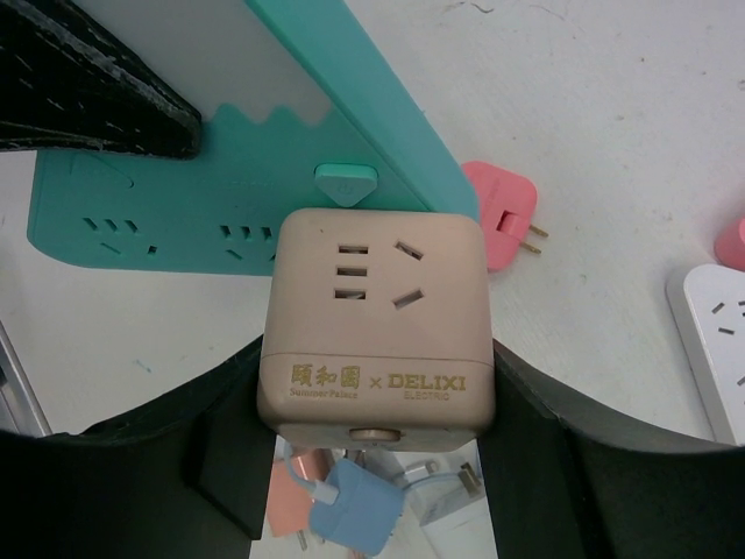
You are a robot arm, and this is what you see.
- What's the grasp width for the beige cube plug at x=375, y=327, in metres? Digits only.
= 0.055
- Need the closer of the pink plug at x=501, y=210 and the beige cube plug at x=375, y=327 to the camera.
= beige cube plug
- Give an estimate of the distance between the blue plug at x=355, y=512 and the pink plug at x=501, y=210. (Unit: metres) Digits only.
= 0.202
